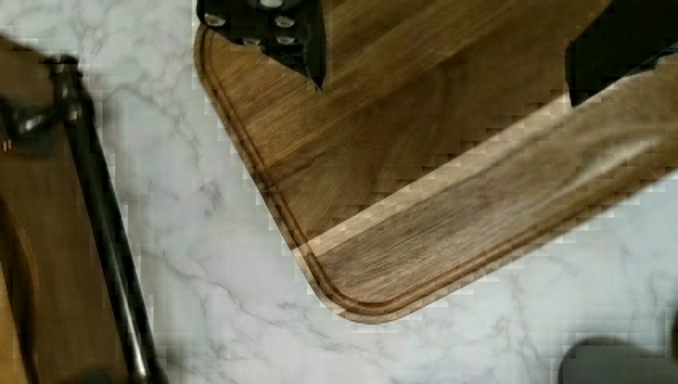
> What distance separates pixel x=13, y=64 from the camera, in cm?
38
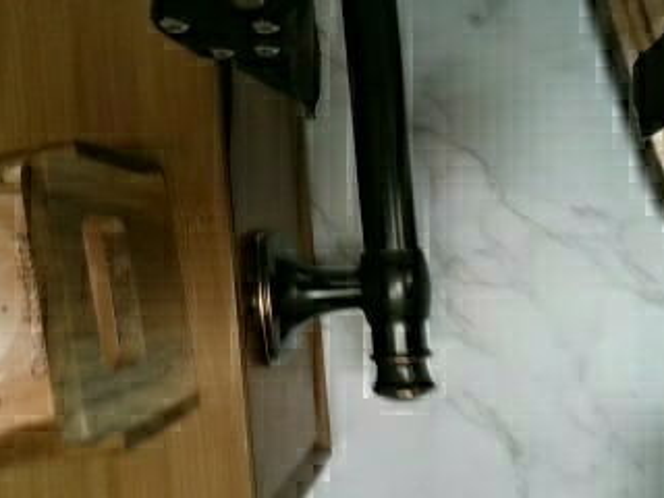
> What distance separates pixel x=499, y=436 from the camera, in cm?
32
